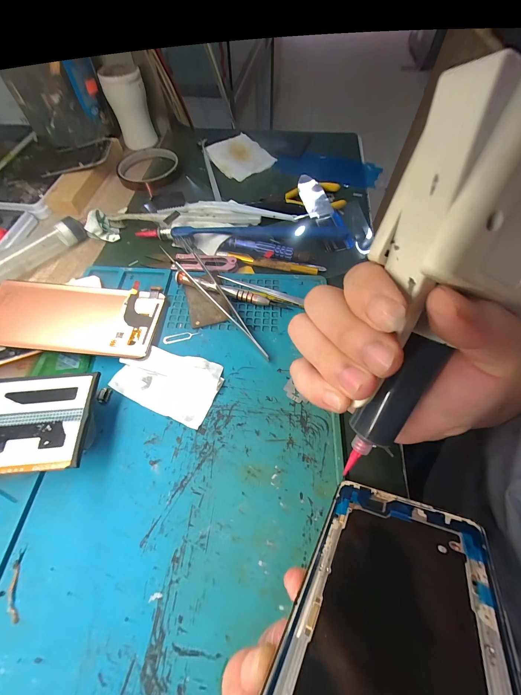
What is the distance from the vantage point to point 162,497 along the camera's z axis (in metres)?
0.18

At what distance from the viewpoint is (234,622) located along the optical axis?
149 mm

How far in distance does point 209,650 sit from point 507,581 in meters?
0.25

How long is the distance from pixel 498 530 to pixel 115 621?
29.7 cm

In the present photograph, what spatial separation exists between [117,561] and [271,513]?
9.7 cm

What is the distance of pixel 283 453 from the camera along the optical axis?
19.1 centimetres

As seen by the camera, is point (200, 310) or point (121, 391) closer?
point (121, 391)

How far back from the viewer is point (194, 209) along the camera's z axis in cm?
31.6

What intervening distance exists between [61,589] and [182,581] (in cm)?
7.1

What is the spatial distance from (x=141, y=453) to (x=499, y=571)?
31.2cm

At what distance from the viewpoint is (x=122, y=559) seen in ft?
0.53

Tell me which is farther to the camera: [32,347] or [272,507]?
[32,347]

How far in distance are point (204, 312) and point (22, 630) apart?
0.23 m

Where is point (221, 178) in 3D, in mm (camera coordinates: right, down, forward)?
(-54, -230, 365)

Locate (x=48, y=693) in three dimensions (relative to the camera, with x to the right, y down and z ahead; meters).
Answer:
(-0.107, 0.175, 0.135)

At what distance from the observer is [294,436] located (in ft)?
0.64

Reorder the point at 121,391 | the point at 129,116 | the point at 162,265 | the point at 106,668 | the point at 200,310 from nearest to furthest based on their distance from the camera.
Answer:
the point at 106,668
the point at 121,391
the point at 200,310
the point at 162,265
the point at 129,116

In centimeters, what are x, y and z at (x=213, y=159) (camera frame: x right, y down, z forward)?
(-6.6, -26.5, 37.6)

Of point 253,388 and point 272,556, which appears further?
point 253,388

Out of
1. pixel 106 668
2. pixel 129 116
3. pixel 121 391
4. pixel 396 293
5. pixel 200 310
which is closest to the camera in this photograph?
pixel 396 293

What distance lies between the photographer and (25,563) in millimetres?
161

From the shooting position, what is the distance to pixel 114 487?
18.2 cm

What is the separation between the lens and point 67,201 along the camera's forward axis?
1.055 ft
